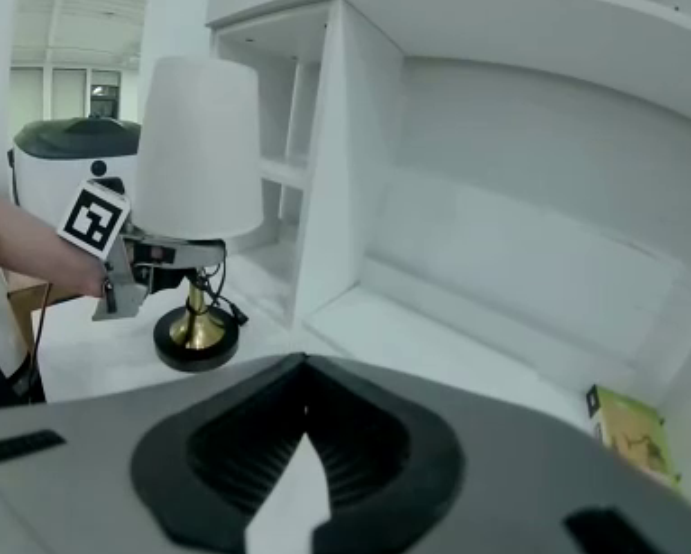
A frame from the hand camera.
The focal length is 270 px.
**Question:** Depth reading at the spot at (435, 101)? Tell me briefly.
**Answer:** 0.423 m or so.

**Question:** Would you say the spot at (497, 313) or the spot at (340, 457) is farther from the camera? Tell me briefly.
**Answer:** The spot at (497, 313), it's more distant.

**Question:** Need depth of the spot at (87, 83) from the camera. Tell me briefly.
**Answer:** The spot at (87, 83) sits about 2.237 m away.

**Question:** Pick the farther one: the spot at (101, 334) or the spot at (87, 367). Tell me briefly.
**Answer:** The spot at (101, 334) is further away.

**Question:** Tell me the distance from the camera to the spot at (323, 374). Tell me briefly.
**Answer:** Around 0.100 m.

**Question:** What's the straight distance from the spot at (497, 313) over to the spot at (435, 101)? Tell me briefly.
**Answer:** Somewhere around 0.408 m.

